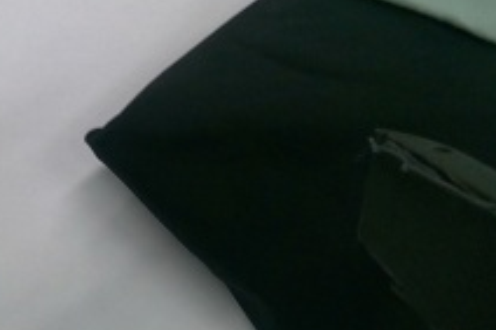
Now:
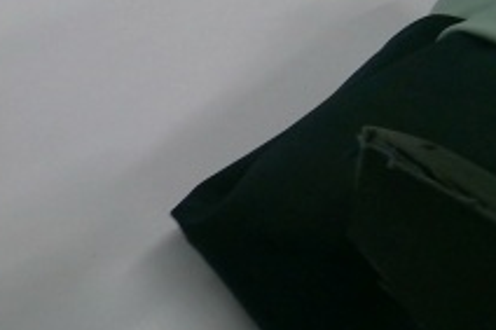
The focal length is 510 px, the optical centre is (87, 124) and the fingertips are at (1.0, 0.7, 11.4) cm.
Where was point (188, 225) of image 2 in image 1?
[96, 142]
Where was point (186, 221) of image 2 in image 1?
[95, 140]
